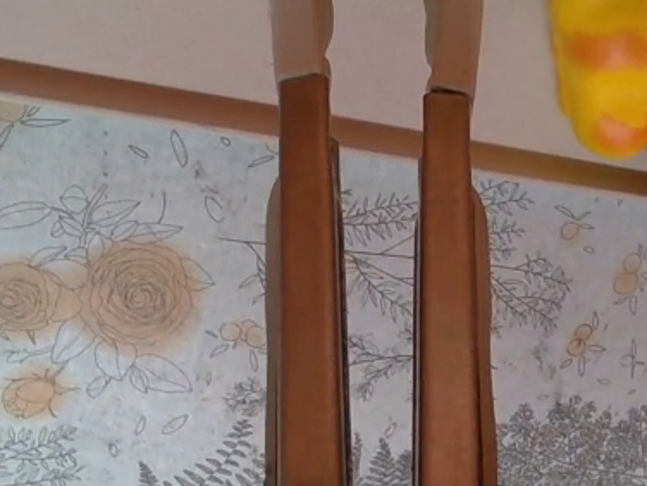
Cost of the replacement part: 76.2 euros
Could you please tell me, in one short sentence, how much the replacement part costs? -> The replacement part costs 76.2 euros.
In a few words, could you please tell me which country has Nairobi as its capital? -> Kenya
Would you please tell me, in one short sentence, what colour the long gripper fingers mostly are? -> The long gripper fingers are mostly brown.
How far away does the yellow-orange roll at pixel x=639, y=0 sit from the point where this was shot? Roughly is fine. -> About 22cm from the camera.
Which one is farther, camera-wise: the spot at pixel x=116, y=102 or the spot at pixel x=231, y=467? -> the spot at pixel x=231, y=467
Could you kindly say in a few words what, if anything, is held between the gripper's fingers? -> Nothing, it's empty
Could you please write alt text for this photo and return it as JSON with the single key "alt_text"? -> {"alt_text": "Two gripper fingers reach over a surface printed with roses, ferns and leaves, with a brightly coloured object at the top right."}
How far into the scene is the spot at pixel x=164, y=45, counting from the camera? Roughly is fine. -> 23cm from the camera.
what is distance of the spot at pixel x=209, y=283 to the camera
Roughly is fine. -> It's 26cm away.
